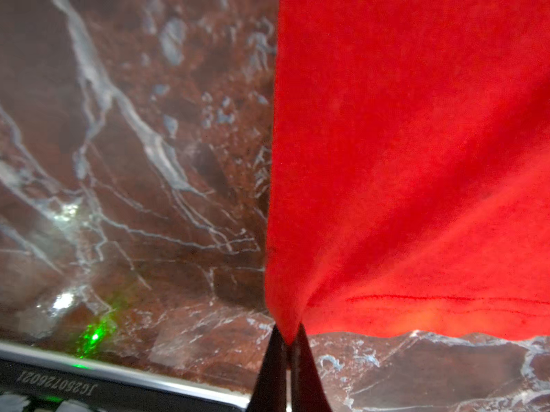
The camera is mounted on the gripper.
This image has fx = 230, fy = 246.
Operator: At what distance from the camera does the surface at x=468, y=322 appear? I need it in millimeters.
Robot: 101 millimeters.
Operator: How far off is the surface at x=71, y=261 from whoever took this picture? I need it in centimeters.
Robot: The surface at x=71, y=261 sits about 9.0 centimeters away.
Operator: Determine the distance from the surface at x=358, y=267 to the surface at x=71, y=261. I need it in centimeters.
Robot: My estimate is 10.6 centimeters.
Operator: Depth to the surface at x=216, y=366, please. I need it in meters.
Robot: Close to 0.123 meters.
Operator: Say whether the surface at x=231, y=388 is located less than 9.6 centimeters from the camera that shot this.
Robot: no
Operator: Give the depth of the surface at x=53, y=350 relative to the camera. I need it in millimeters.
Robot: Its depth is about 118 millimeters.
